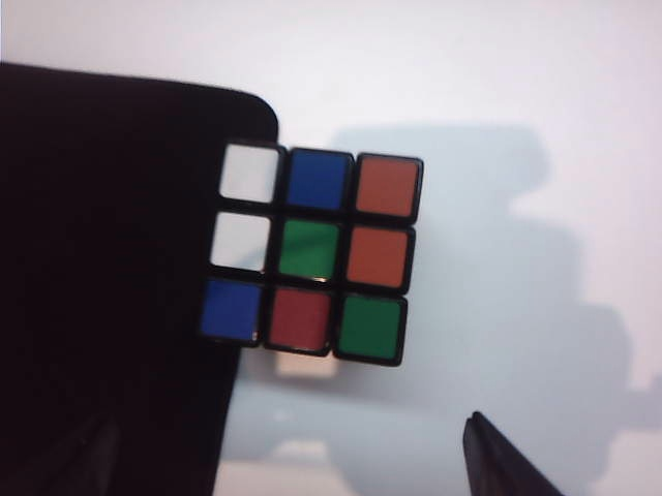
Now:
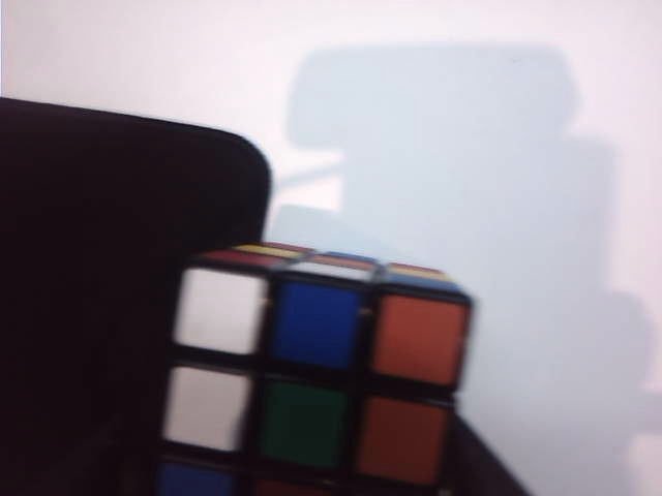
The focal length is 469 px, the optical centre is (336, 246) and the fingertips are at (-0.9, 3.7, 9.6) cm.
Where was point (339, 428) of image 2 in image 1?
[334, 250]
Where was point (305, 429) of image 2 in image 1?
[309, 252]
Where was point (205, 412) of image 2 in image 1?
[239, 244]
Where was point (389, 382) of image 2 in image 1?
[367, 217]
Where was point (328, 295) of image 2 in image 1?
[324, 160]
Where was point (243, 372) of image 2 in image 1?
[265, 215]
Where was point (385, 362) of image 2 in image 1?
[364, 203]
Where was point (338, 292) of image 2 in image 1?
[331, 158]
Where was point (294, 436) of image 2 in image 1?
[301, 258]
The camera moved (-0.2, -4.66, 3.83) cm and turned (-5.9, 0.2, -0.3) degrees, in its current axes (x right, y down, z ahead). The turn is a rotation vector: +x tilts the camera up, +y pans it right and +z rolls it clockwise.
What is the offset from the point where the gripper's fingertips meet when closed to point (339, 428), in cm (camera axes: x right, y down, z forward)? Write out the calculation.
Same point in image 1: (334, 250)
Lens distortion: small
Corrected for the turn = (334, 250) rotated by (5.9, -0.2, 0.3) degrees = (332, 202)
Disparity in y = 202 - 428 = -226 px
Pixels from centre = 202 - 246 = -44 px
Depth = (focal length * move down - pixels from centre * move ahead) / disparity = (469 * (-4.66) - (-44) * 3.83) / (-226) = (-2185.54 - (-168.52)) / (-226) = -2017.02 / (-226) = 8.9 cm
Right of the camera = (x - centre x) * depth / focal length = (339 - 336) * 8.9 / 469 = 0.1 cm
Down from the camera = (y - centre y) * depth / focal length = (428 - 246) * 8.9 / 469 = 3.5 cm
From the fingertips = (right, down, depth) - fingertips = (0.1, 3.5, 8.9) - (-0.9, 3.7, 9.6) = (1.0, -0.2, -0.7) cm
Would the fingertips close on that exact spot? yes
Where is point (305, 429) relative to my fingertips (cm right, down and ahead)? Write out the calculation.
Same point in image 1: (309, 252)
Lens distortion: small
Corrected for the turn = (309, 252) rotated by (5.9, -0.2, 0.3) degrees = (307, 203)
Disparity in y = 203 - 429 = -226 px
Pixels from centre = 203 - 246 = -43 px
Depth = (focal length * move down - pixels from centre * move ahead) / disparity = (469 * (-4.66) - (-43) * 3.83) / (-226) = (-2185.54 - (-164.69)) / (-226) = -2020.85 / (-226) = 8.9 cm
Right of the camera = (x - centre x) * depth / focal length = (305 - 336) * 8.9 / 469 = -0.6 cm
Down from the camera = (y - centre y) * depth / focal length = (429 - 246) * 8.9 / 469 = 3.5 cm
From the fingertips = (right, down, depth) - fingertips = (-0.6, 3.5, 8.9) - (-0.9, 3.7, 9.6) = (0.3, -0.2, -0.7) cm
Would the fingertips close on that exact spot? yes
